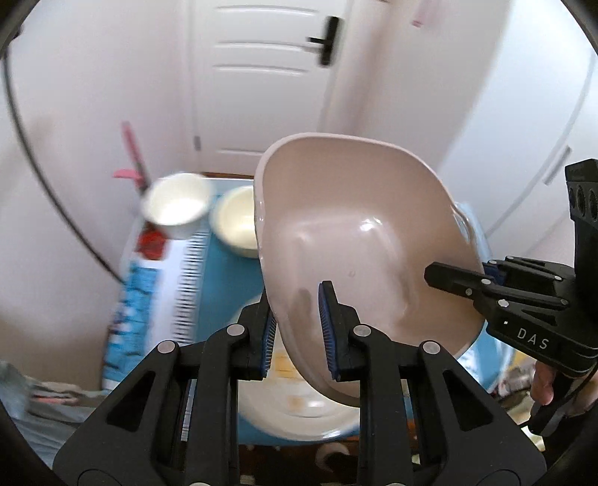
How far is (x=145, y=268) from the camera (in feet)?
0.946

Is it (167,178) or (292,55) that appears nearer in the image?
(167,178)

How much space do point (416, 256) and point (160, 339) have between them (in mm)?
318

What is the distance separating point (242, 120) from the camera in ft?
3.827

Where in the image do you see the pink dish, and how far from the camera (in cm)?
[359, 239], 17.9 cm

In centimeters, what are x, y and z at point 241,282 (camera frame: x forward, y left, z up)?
(31.6, 8.2, -7.0)

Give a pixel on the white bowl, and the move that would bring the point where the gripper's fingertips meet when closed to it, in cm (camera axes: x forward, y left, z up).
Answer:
(176, 209), offset (22.0, 21.1, 7.8)

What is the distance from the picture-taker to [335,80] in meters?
0.995

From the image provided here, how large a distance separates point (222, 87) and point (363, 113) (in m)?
0.776

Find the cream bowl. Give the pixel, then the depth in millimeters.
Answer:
[236, 220], 346 millimeters

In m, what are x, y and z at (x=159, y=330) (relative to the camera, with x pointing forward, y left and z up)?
(0.247, 0.189, -0.131)

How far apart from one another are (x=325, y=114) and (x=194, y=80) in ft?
2.522

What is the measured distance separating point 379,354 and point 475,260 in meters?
0.138

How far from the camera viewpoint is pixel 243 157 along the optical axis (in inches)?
54.60

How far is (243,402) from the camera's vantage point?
8.12 inches

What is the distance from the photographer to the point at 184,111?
1065 mm

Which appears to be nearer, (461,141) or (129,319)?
(129,319)

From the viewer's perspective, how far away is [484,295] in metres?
0.111

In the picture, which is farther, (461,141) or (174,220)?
(461,141)

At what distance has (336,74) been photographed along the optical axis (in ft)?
3.160
